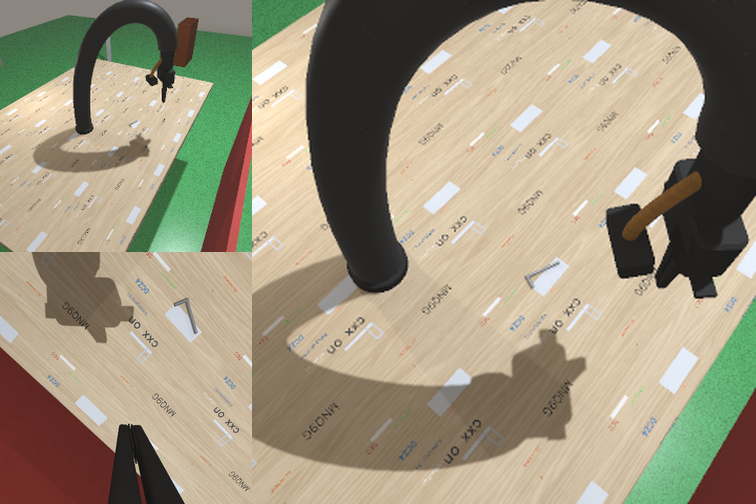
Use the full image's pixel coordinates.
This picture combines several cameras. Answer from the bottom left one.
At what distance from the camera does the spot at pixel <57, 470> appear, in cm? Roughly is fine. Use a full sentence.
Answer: The spot at pixel <57, 470> appears at a camera distance of 47 cm.
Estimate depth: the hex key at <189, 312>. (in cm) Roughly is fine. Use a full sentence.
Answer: From where the picture was taken, the hex key at <189, 312> is about 27 cm away.
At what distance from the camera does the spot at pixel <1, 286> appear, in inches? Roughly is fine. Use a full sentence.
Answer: Along the camera's viewing axis, the spot at pixel <1, 286> is 10 in out.
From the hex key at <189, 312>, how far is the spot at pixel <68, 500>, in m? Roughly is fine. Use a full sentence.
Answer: The real-world distance between the hex key at <189, 312> and the spot at pixel <68, 500> is approximately 0.55 m.
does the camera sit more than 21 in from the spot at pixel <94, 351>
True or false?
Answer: False
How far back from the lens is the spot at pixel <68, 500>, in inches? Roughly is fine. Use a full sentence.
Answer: The spot at pixel <68, 500> appears at a camera distance of 17 in.
